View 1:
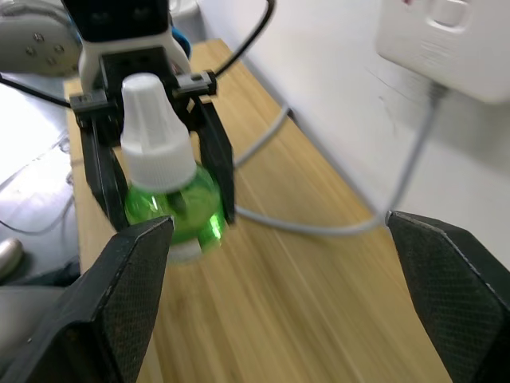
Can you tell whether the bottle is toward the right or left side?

Left.

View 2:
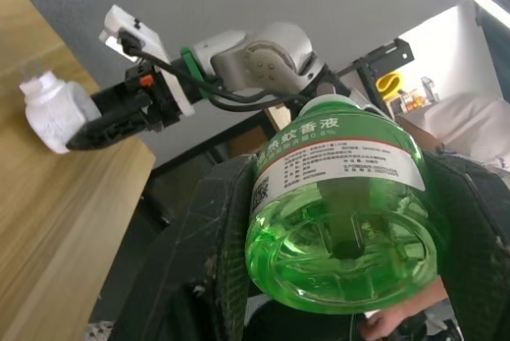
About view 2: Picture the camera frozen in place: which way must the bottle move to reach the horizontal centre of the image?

Left.

